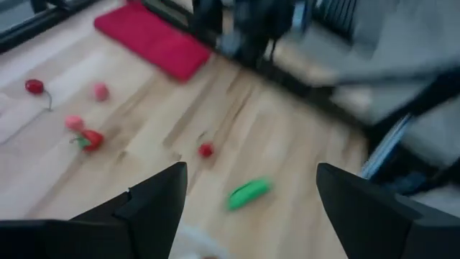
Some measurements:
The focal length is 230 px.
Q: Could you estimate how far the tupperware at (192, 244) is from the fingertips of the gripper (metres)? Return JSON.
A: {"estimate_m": 0.283}
